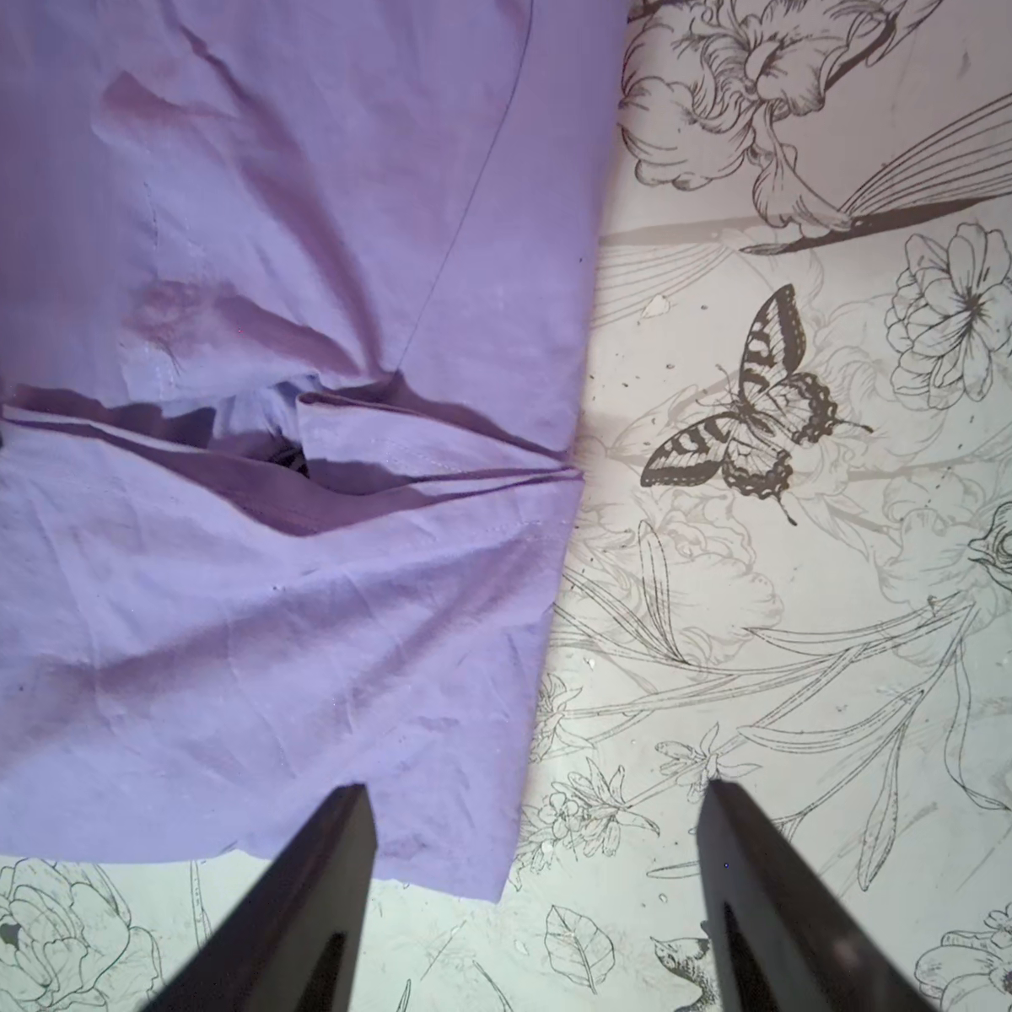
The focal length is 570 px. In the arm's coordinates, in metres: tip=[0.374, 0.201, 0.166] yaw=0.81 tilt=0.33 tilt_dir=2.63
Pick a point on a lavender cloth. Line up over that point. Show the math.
Lavender cloth: at (287, 198)
Spot straight below the gripper: (568, 566)
Offset right in the picture ≈ -0.110 m
Offset up in the picture ≈ 0.138 m
Picture right, in the arm's axes = (cos(yaw), sin(yaw)) = (cos(0.81), sin(0.81)) = (0.689, 0.724)
Picture up, in the arm's axes = (-sin(yaw), cos(yaw)) = (-0.724, 0.689)
Move = offset right · picture right + offset up · picture up = -0.110 · (0.689, 0.724) + 0.138 · (-0.724, 0.689) = (-0.176, 0.015) m
New position = tip + move = (0.374, 0.201) + (-0.176, 0.015) = (0.198, 0.216) m
Length of the move = √((-0.176)² + 0.015²) = 0.177 m
Lined up before the move (within 0.02 m)? 0.177 ≥ 0.02, so no
